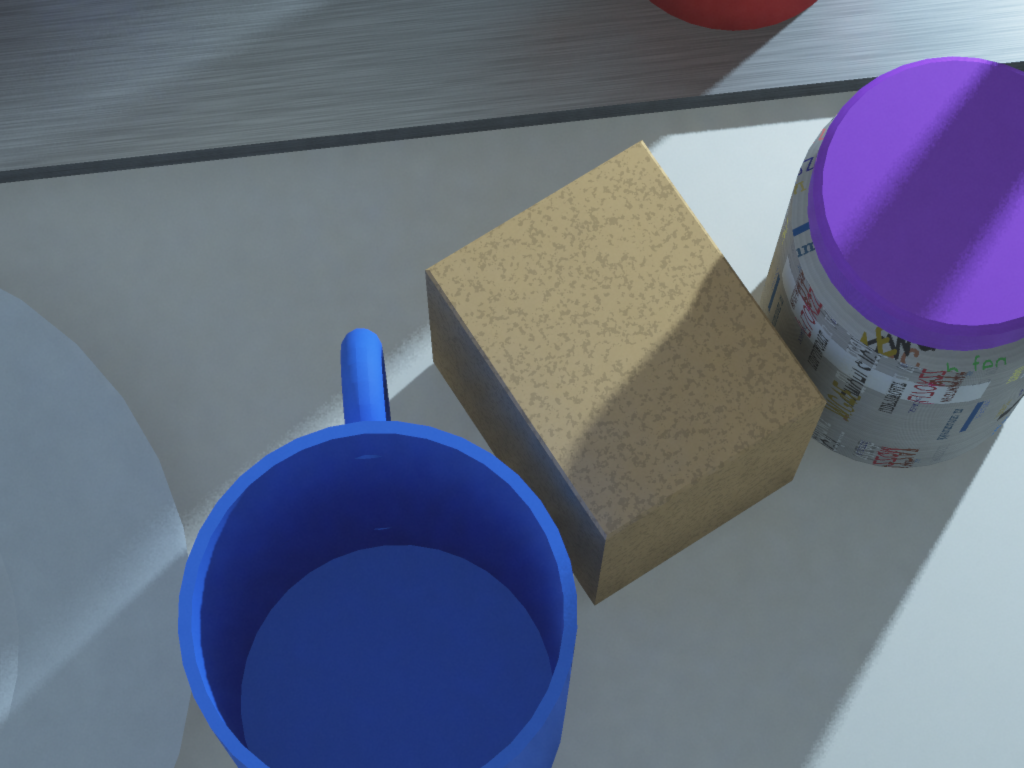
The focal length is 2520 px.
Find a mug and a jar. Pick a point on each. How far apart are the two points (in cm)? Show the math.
Mug: at (379, 600), depth ≈ 67.4 cm
Jar: at (910, 263), depth ≈ 58.6 cm
Difference across the image ≈ 15.4 cm
Depth difference = 67.4 − 58.6 = 8.8 cm
Straight-line distance = √(difference across the image² + depth difference²) = √(15.4² + 8.8²) = 17.7 cm
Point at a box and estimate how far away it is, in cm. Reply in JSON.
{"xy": [620, 369], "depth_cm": 61.6}
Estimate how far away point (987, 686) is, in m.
0.672
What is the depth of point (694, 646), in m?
0.675
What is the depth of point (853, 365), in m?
0.618
